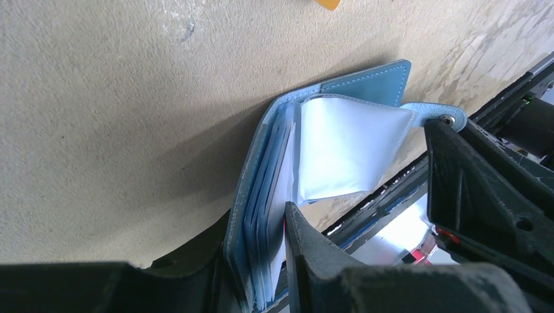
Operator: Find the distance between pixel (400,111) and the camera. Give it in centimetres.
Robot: Pixel (400,111) sits about 16.9 centimetres away.
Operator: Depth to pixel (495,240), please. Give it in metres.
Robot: Approximately 0.177 metres.
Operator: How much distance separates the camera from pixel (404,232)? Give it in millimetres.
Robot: Around 522 millimetres.
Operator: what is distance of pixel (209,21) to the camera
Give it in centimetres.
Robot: It's roughly 9.3 centimetres from the lens.
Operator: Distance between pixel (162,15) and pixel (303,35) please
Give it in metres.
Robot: Straight line: 0.058 metres.
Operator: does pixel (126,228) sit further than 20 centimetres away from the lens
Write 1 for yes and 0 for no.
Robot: 0
